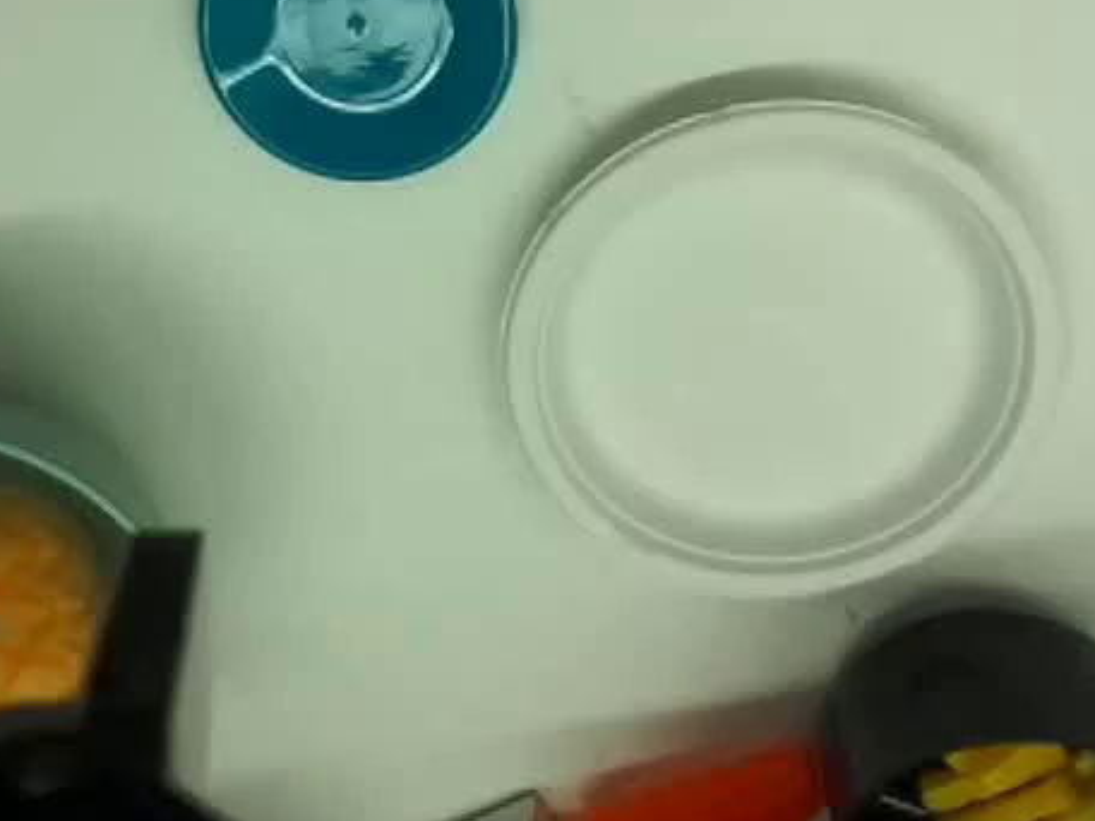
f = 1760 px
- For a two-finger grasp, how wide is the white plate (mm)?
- Roughly 172 millimeters
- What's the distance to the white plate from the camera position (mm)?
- Roughly 578 millimeters
